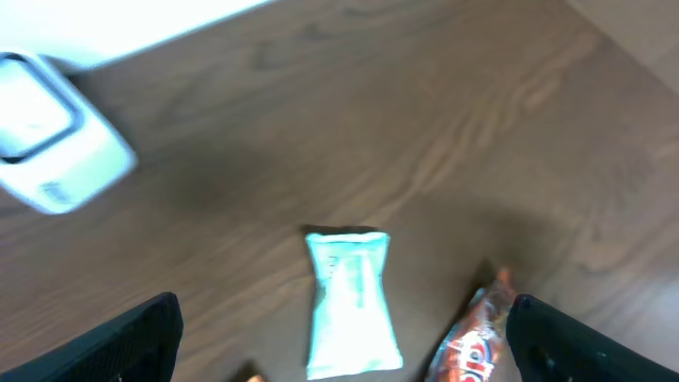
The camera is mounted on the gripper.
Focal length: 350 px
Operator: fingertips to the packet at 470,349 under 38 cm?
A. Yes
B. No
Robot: A.
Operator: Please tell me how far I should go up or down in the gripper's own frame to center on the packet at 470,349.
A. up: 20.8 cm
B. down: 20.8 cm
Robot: B.
